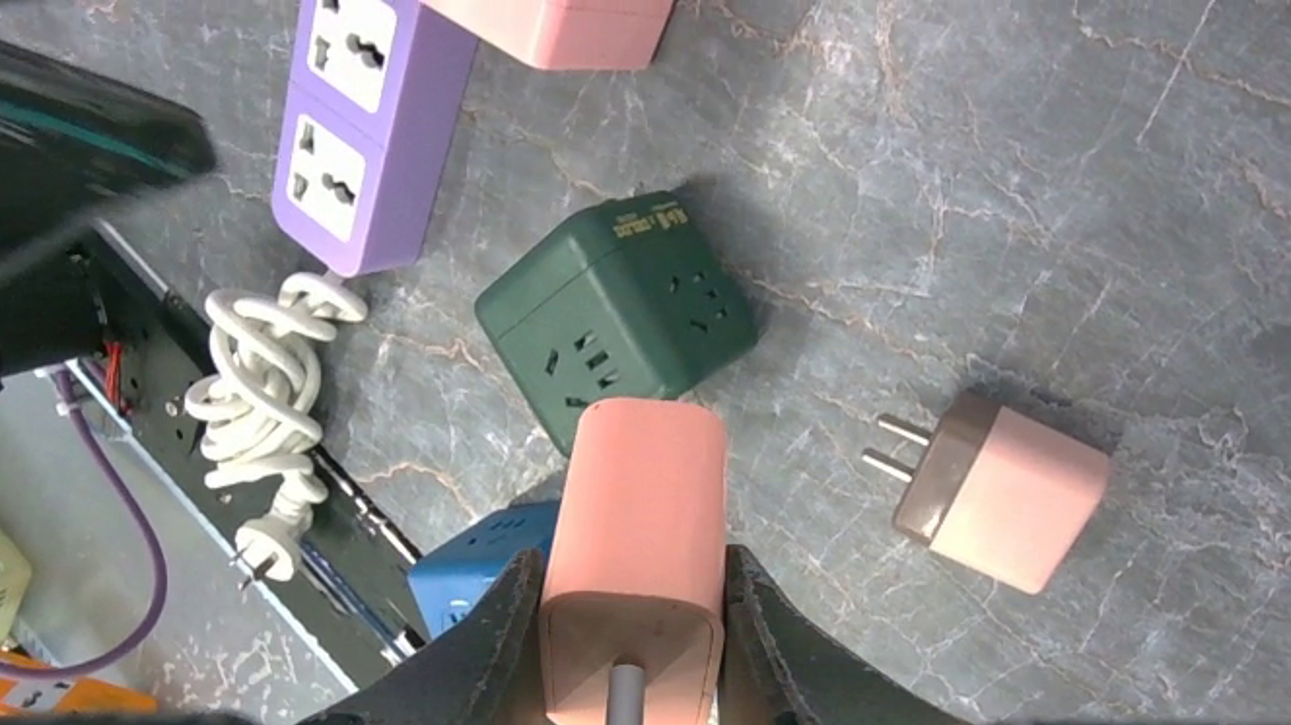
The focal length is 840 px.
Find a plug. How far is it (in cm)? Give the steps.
Location: (1008, 481)
Edges: (944, 554), (1012, 410)
Size in the image = sqrt((1012 - 944)^2 + (554 - 410)^2) = 159 px
True size ≈ 4.3 cm
Distance = focal length * true size / size in the image = 840 * 4.3 / 159 = 22.7 cm
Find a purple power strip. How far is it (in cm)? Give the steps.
Location: (360, 160)
Edges: (284, 122), (447, 148)
Size in the image = sqrt((447 - 284)^2 + (148 - 122)^2) = 165 px
True size ≈ 5.8 cm
Distance = focal length * true size / size in the image = 840 * 5.8 / 165 = 29.5 cm
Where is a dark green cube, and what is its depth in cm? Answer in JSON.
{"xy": [617, 315], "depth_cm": 22.7}
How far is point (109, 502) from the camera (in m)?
0.551
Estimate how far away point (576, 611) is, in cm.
12.0
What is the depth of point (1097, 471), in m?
0.216
